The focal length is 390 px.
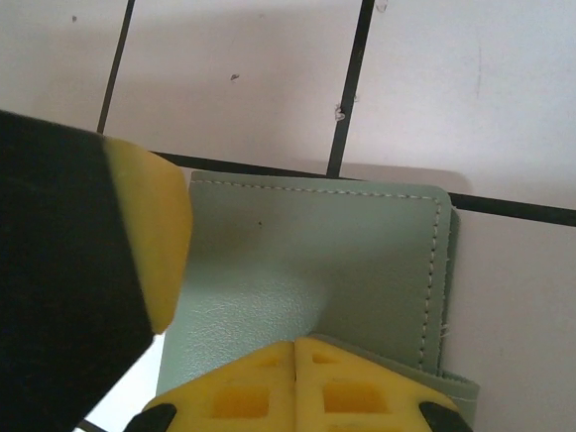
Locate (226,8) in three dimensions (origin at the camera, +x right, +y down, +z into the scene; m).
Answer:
(-0.022, -0.074, 0.140)

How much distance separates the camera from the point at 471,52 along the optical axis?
106mm

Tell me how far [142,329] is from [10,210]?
0.028m

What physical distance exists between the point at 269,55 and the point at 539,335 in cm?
11.1

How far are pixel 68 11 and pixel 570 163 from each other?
0.201m

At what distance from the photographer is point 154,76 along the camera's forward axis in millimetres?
149

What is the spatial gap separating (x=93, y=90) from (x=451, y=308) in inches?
6.15

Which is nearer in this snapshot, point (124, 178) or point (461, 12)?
point (124, 178)

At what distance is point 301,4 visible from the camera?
0.420 feet

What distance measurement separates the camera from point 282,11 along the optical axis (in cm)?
13.0

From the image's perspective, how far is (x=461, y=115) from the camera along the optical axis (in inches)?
4.11

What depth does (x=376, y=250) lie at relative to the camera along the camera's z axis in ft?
0.325

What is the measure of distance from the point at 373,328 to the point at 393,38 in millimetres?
82

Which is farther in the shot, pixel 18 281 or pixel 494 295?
pixel 494 295

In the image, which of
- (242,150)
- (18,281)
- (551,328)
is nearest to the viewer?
(18,281)

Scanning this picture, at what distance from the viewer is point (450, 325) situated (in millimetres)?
98

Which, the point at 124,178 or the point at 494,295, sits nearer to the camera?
the point at 124,178

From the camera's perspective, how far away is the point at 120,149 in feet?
0.196

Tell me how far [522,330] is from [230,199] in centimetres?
8.2

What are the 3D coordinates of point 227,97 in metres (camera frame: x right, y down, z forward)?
(-0.021, -0.041, 0.134)

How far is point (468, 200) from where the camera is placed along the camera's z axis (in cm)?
10.1

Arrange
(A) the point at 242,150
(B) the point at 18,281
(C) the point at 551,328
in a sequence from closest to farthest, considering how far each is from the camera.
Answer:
(B) the point at 18,281 → (C) the point at 551,328 → (A) the point at 242,150

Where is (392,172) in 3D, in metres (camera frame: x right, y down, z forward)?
(0.029, -0.012, 0.109)
